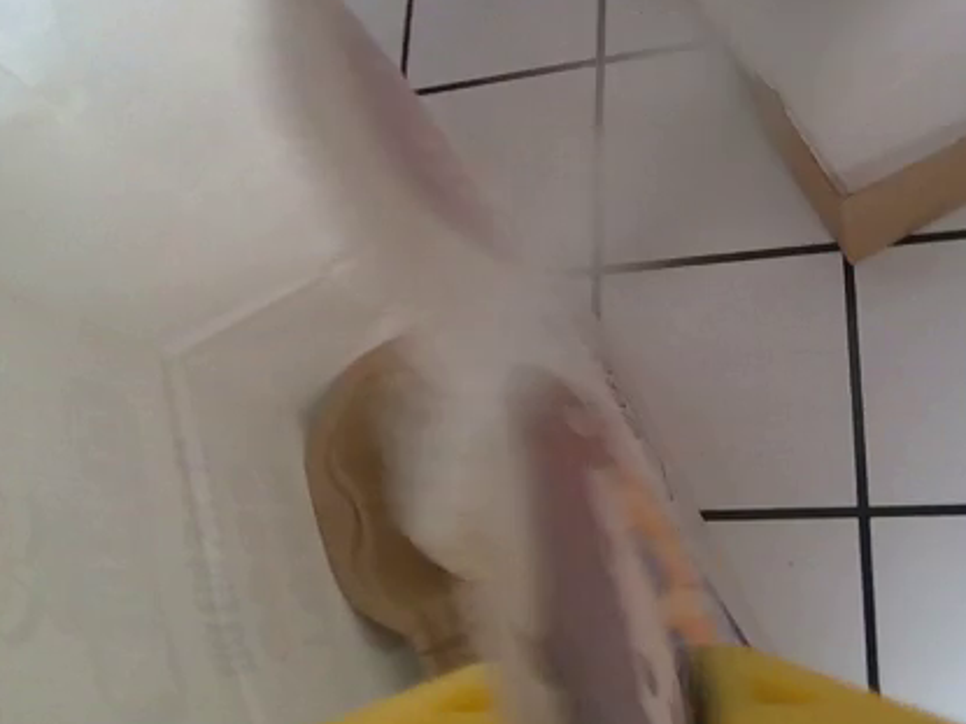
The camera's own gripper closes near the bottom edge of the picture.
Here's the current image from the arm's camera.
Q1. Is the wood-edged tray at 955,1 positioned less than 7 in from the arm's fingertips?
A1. No.

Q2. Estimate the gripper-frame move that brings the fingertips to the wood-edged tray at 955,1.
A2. 4.7 in to the right, then 1.7 in up, then 10.7 in forward.

